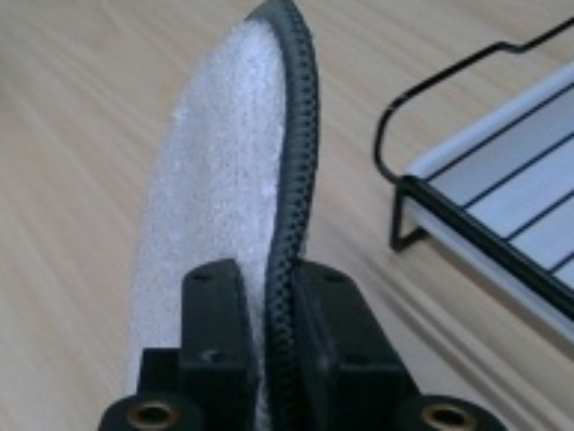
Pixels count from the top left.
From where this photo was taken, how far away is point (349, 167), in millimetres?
That's 291 mm.
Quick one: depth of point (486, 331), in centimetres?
That's 23.7 cm.
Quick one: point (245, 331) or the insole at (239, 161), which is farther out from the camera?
The insole at (239, 161) is the more distant one.
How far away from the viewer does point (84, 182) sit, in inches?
11.4 in, roughly.
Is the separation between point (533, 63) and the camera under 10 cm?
no
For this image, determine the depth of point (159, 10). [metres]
Somewhere near 0.377 m.
